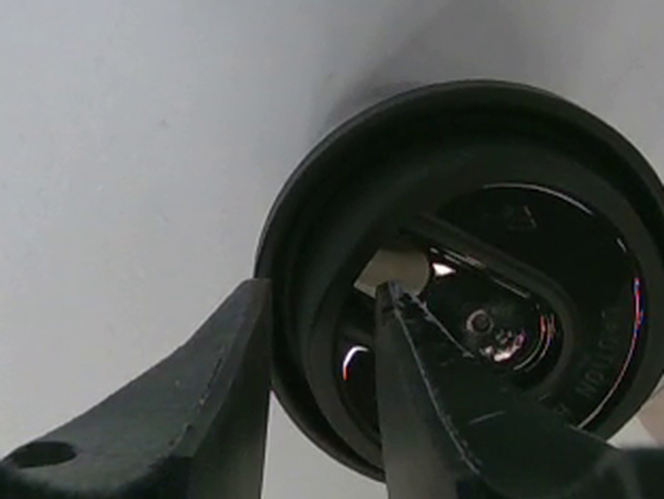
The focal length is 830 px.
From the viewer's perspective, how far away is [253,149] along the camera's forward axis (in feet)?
0.814

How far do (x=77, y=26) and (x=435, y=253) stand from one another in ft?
0.445

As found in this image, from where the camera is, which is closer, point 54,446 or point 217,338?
point 54,446

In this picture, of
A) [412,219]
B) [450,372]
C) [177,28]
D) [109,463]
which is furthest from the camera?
[177,28]

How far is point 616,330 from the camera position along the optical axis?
6.18 inches

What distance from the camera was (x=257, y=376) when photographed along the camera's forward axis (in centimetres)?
11.7

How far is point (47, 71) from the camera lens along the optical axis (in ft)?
0.775

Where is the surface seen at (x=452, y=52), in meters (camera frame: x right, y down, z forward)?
(0.035, -0.058, 0.241)

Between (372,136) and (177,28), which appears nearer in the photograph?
(372,136)

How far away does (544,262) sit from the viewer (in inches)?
6.04

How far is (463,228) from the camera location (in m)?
0.153

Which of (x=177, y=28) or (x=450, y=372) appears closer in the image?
(x=450, y=372)

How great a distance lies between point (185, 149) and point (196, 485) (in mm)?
189

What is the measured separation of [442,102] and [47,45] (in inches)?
5.22

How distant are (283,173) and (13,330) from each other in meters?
0.100

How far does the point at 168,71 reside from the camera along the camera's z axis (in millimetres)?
238

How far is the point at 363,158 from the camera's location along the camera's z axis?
0.509ft

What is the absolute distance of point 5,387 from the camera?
271 mm

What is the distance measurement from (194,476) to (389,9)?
0.627 ft

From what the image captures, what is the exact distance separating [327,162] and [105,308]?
0.134 metres

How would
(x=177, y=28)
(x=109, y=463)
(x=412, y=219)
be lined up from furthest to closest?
1. (x=177, y=28)
2. (x=412, y=219)
3. (x=109, y=463)

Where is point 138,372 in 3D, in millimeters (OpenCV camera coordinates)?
(-63, 40, 272)

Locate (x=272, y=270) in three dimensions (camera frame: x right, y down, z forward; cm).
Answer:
(-1.1, 0.4, 16.1)
